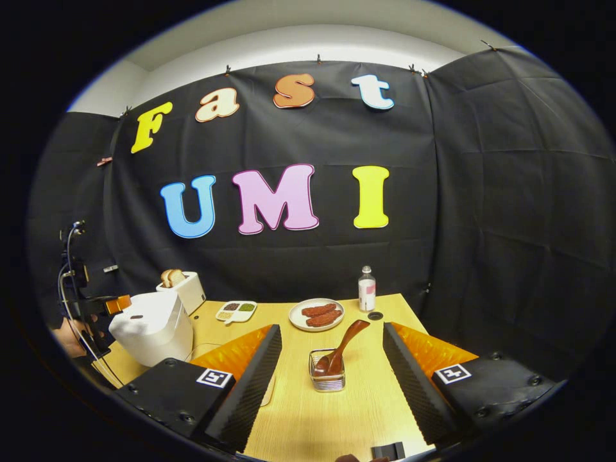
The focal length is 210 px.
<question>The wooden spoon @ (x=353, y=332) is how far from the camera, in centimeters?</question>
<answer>36.3</answer>
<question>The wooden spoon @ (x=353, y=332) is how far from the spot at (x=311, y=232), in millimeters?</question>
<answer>570</answer>
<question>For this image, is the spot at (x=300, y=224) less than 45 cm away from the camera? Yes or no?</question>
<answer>no</answer>
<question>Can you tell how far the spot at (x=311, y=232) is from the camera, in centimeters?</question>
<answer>88.1</answer>
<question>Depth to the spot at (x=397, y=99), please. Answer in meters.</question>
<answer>0.770</answer>
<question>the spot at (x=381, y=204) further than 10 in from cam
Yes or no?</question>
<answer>yes</answer>
